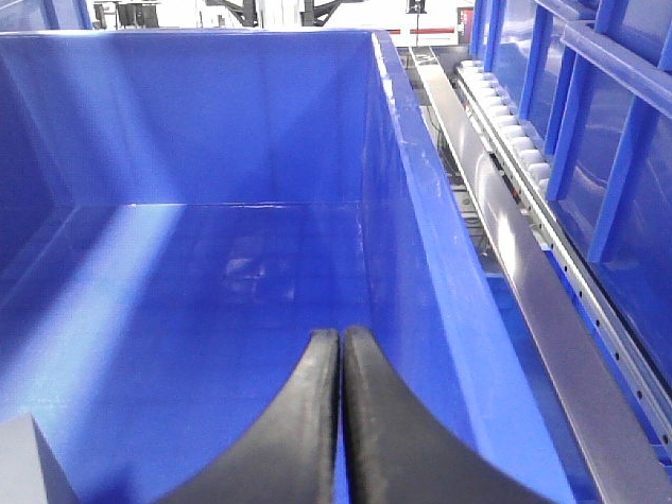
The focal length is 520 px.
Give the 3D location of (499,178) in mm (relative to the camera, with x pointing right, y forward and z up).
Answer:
(162, 521, 73)

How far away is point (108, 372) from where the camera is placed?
1.169ft

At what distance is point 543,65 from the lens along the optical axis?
1.977 feet

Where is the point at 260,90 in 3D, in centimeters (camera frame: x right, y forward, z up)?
(-6.8, 47.0, 14.5)

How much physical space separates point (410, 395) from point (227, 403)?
0.27 metres

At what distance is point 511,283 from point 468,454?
349 millimetres

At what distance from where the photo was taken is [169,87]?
468mm

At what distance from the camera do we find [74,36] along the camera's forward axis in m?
0.44

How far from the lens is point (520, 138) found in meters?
0.67

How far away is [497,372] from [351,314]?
0.864ft

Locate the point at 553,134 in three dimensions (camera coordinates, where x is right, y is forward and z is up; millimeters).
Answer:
(238, 576, 129)

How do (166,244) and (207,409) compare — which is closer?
(207,409)

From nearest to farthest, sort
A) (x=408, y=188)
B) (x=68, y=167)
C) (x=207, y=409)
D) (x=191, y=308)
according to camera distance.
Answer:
(x=408, y=188) < (x=207, y=409) < (x=191, y=308) < (x=68, y=167)

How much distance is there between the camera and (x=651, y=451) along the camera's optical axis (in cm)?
27.4

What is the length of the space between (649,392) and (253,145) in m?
0.38

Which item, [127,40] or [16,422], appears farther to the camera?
[127,40]

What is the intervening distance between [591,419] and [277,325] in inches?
8.36

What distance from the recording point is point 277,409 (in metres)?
0.08

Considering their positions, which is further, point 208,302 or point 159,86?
point 159,86

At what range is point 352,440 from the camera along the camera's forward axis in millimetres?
87

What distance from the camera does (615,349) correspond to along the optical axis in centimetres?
39.1

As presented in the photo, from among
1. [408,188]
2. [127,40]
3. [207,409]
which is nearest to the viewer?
[408,188]

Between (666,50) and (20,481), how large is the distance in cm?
41.2
